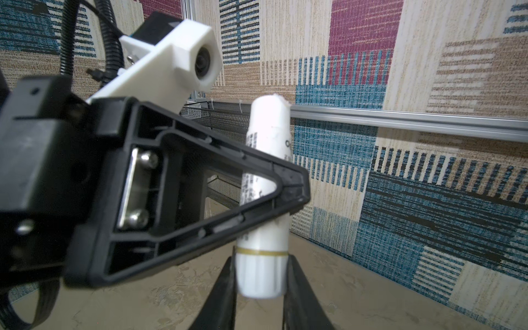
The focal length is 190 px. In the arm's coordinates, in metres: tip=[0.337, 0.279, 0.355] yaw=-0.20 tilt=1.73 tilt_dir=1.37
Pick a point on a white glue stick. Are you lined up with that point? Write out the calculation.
White glue stick: pixel (268, 137)
Where the gripper would land, going straight down: (259, 268)
Gap right in the image ~ 0.003 m
Gap up in the image ~ 0.018 m
Image right, in the arm's axes = (cos(yaw), sin(yaw)) = (cos(-0.20), sin(-0.20)) = (0.980, -0.199)
Image up, in the arm's axes = (-sin(yaw), cos(yaw)) = (0.199, 0.980)
Move = gap right * image right + gap up * image up = 0.003 * (0.980, -0.199) + 0.018 * (0.199, 0.980) = (0.007, 0.017) m
Target = tip + move = (0.337, 0.279) + (0.007, 0.017) = (0.344, 0.296) m
Length of the move = sqrt(0.007**2 + 0.017**2) = 0.018 m
Lined up (within 0.02 m)? 0.018 < 0.02, so yes
